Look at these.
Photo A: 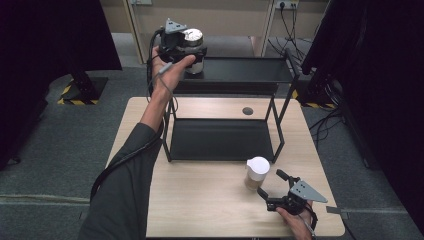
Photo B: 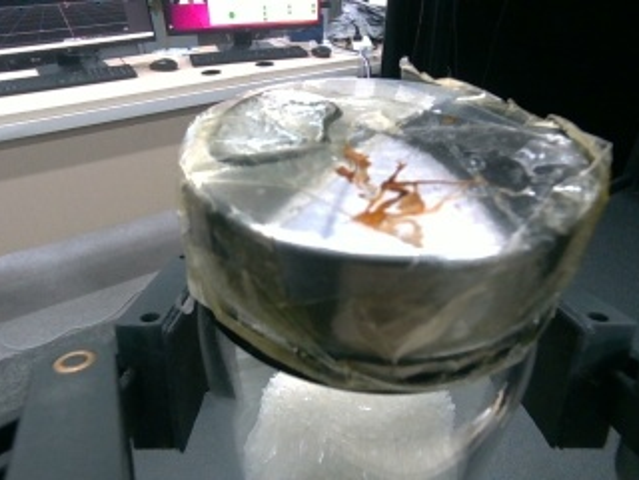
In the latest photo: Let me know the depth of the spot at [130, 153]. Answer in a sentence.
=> I'd estimate 1.39 meters.
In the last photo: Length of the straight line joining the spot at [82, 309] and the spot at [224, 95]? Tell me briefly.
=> About 0.96 meters apart.
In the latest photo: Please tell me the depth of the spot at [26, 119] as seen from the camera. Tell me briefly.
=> Close to 1.18 meters.
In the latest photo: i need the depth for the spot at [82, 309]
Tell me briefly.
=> About 1.63 meters.
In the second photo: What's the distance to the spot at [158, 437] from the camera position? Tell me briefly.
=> 0.08 meters or so.
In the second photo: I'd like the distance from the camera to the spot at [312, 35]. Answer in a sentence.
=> I'd say 1.88 meters.
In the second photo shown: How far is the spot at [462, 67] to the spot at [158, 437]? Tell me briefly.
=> About 1.09 meters, straight-line.
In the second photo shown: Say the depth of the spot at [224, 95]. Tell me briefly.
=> Depth: 1.45 meters.
